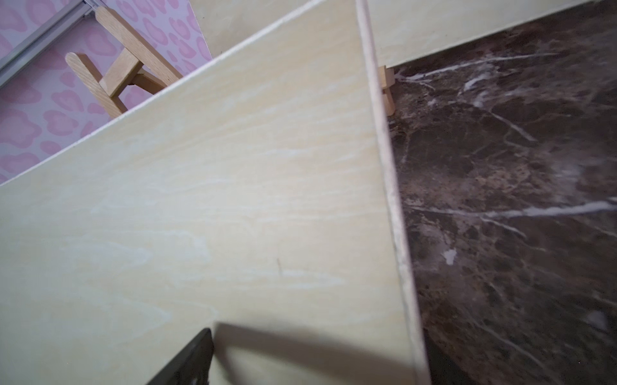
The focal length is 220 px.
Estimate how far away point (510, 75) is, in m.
0.20
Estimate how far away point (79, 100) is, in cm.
62.0
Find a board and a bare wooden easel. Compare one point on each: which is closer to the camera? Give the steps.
Board: at (217, 214), depth ≈ 8.3 cm
Bare wooden easel: at (106, 86), depth ≈ 26.6 cm
Compare the depths: 8.3 < 26.6
Closer to the camera: board
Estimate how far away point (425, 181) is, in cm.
20.2
